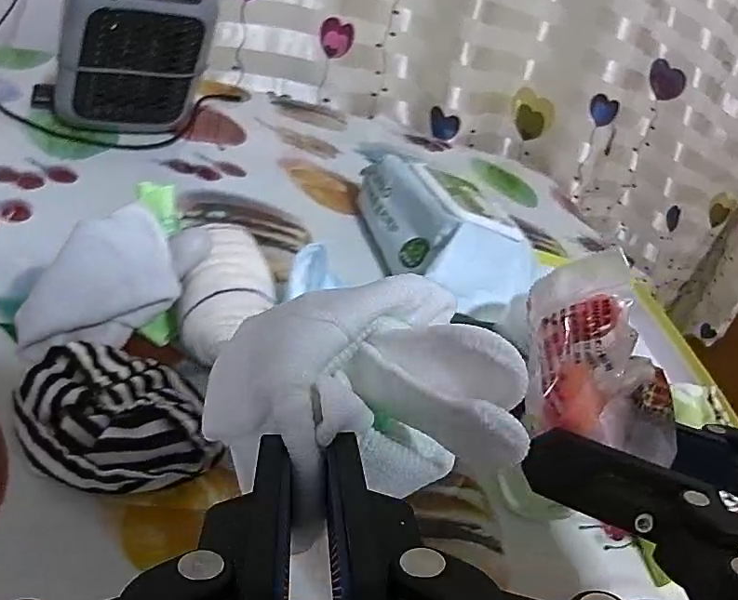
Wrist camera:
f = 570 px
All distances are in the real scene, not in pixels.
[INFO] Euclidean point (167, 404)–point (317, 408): 4.8 inches.
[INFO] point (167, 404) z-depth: 8.4 inches.
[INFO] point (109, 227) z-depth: 9.3 inches.
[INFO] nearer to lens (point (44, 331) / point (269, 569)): Point (269, 569).
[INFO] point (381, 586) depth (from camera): 3.0 inches.
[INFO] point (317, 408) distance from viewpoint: 4.5 inches.
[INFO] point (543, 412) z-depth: 5.9 inches.
